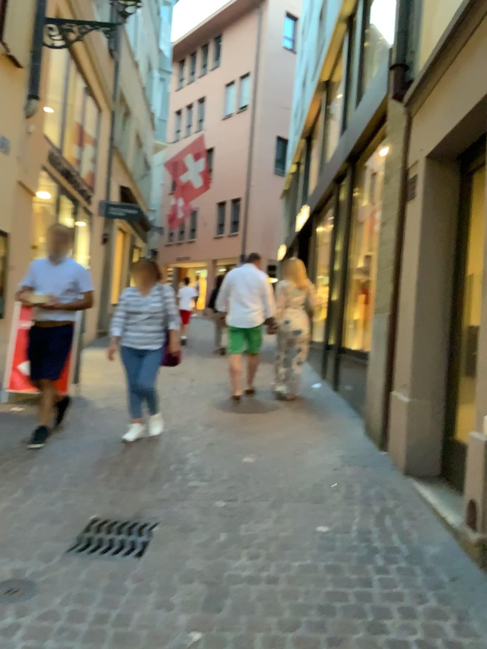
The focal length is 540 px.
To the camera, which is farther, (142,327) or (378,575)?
(142,327)

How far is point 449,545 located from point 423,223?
2.29 meters

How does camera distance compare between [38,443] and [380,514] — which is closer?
[380,514]

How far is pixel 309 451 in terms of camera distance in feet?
13.9

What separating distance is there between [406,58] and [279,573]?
3897 millimetres

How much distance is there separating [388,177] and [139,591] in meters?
3.79

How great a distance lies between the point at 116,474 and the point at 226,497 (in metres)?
0.80

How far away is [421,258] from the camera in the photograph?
4039 millimetres

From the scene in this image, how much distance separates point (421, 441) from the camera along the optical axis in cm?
393

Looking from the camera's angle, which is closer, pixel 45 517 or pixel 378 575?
pixel 378 575

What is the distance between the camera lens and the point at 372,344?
15.8 ft

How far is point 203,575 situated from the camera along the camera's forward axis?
240 cm

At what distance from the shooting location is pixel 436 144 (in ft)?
11.6

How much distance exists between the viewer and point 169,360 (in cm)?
459

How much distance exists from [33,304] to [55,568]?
7.97ft

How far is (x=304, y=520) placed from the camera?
9.85 ft

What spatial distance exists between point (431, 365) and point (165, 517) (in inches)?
84.6

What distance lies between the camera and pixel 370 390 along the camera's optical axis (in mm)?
4836

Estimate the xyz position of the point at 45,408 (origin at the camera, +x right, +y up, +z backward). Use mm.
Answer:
(-1596, -736, -4402)

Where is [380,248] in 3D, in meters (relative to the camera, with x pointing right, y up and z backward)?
(1.20, 0.60, -4.73)

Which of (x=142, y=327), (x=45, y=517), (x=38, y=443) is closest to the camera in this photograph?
(x=45, y=517)

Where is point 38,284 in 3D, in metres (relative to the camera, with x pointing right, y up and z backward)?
(-1.64, 0.27, -4.34)

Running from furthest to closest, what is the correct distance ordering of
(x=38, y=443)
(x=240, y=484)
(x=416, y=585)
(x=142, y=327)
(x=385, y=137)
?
1. (x=385, y=137)
2. (x=142, y=327)
3. (x=38, y=443)
4. (x=240, y=484)
5. (x=416, y=585)
